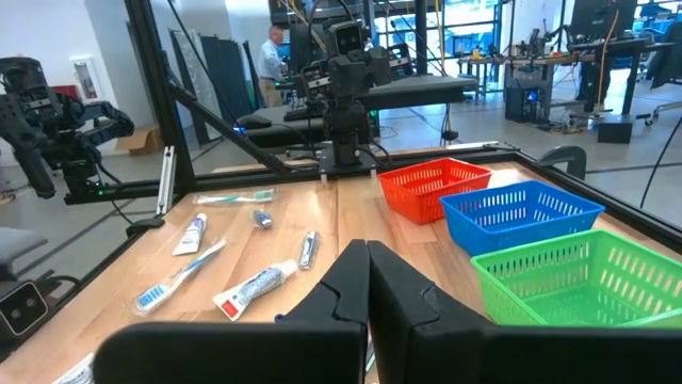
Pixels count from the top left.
In the approach direction, what's the distance between the fingertips and the toothbrush seen at [147, 302]?
A) 12.4 centimetres
B) 21.9 centimetres
B
Tell me if the toothbrush seen at [147, 302] is further right than the fingers.
A) No
B) Yes
A
